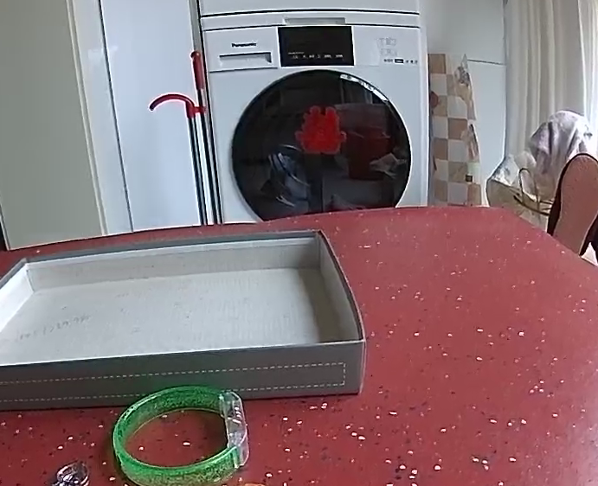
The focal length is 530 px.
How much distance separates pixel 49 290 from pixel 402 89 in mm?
1196

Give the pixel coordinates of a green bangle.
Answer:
(181,438)

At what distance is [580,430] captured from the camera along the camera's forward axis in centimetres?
27.1

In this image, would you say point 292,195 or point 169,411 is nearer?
point 169,411

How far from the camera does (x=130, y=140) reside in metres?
1.441

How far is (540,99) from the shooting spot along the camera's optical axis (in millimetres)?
1276

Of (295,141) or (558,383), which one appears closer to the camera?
(558,383)

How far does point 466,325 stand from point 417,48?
1.195 metres

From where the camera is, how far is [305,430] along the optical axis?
0.278 metres

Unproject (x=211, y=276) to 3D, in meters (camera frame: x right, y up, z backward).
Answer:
(-0.079, -0.030, -0.480)

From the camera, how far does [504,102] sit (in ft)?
5.372

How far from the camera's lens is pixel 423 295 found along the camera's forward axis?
44.4 centimetres

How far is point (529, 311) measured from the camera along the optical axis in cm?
41.5

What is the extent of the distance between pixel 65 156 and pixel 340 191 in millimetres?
739

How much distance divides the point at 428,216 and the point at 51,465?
52.9cm

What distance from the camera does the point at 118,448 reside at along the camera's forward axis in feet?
0.801

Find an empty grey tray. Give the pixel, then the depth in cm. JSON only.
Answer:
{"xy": [144, 384], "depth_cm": 29.3}

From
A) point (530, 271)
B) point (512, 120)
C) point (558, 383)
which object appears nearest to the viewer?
point (558, 383)

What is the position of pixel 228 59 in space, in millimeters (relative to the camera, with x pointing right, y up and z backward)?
(-169, 498, -1361)
